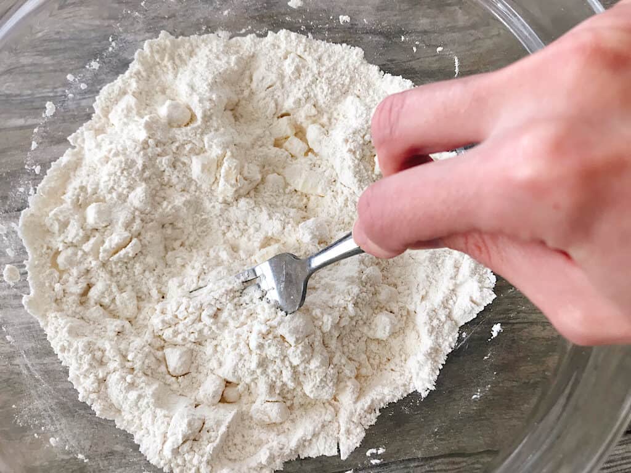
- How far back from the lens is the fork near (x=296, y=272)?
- 32.8 centimeters.
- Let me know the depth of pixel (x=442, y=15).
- 38.4 centimeters.
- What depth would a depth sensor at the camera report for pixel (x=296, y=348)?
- 31.9 centimeters.
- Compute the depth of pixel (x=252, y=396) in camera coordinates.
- 33.0 centimeters.
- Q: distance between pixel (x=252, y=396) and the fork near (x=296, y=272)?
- 6.1 centimeters.
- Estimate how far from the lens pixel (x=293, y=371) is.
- 32.3 centimeters.
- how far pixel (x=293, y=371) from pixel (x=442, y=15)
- 20.6 centimeters.
